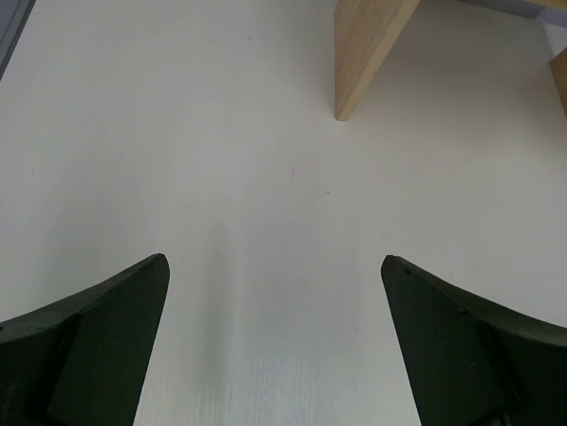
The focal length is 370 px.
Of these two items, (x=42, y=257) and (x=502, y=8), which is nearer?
(x=42, y=257)

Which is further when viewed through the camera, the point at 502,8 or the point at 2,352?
the point at 502,8

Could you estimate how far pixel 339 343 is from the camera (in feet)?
1.21

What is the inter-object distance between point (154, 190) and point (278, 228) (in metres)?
0.14

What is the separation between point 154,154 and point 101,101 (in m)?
0.09

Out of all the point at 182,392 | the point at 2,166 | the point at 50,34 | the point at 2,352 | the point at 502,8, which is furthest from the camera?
the point at 502,8

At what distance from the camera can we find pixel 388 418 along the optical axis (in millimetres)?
352

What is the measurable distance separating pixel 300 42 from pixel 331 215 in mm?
260

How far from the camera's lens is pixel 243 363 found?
1.126 ft

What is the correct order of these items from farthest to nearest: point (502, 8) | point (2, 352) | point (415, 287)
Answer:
point (502, 8) → point (415, 287) → point (2, 352)

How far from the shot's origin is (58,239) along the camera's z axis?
1.144 ft

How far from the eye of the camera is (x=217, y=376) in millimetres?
334

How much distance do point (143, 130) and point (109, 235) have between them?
0.13 meters

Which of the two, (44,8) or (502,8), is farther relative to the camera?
(502,8)

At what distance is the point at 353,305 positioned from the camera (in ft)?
1.27

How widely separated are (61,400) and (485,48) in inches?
27.92

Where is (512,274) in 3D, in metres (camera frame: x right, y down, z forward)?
(0.279, 0.075, 0.443)

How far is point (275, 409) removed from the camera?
0.33 m

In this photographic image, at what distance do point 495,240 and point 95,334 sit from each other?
482mm

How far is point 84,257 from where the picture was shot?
0.35m

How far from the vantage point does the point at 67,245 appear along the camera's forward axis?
0.35m

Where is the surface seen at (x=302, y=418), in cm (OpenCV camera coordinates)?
(1.7, 19.0, 33.6)

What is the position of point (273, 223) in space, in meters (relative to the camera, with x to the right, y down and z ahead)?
(-0.011, 0.011, 0.402)
